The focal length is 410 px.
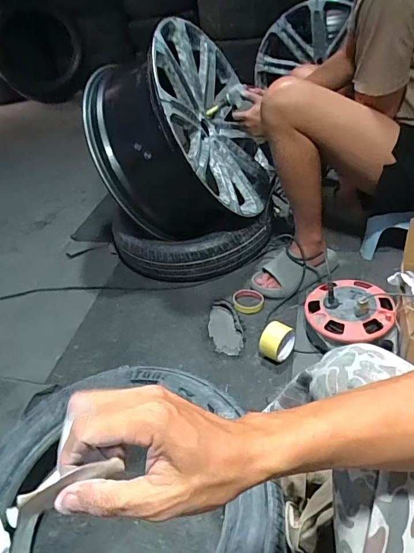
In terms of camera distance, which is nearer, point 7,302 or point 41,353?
point 41,353

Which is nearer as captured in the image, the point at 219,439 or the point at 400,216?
the point at 219,439

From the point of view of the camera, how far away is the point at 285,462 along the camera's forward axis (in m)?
0.297

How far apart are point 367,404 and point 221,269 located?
3.053ft

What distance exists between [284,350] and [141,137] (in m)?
0.629

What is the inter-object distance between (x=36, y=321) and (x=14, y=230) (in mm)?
700

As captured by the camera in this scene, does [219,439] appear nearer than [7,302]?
Yes

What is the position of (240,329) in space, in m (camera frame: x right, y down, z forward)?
(0.088, 0.140, 1.100)

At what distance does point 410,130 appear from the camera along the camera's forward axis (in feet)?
3.063

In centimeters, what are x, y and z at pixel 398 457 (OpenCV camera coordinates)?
(14.8, 14.0, 32.0)

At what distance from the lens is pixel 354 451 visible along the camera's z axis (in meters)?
0.313

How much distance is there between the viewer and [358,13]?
76.4 centimetres

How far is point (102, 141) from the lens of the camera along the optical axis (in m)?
1.096

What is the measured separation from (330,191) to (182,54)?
2.245ft

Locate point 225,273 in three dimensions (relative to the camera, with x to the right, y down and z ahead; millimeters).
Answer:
(55, -8, 1259)

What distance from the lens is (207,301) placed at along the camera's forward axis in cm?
119.9

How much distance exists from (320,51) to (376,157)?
3.018ft

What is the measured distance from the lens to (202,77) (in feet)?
4.023

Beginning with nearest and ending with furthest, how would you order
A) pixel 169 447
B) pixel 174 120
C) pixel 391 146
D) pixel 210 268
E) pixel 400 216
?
pixel 169 447 → pixel 391 146 → pixel 174 120 → pixel 400 216 → pixel 210 268

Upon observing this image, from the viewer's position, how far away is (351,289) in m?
1.021

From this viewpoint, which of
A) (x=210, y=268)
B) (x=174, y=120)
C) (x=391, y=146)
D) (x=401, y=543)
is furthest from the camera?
(x=210, y=268)

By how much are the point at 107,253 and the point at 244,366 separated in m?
0.705

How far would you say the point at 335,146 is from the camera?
3.069 ft
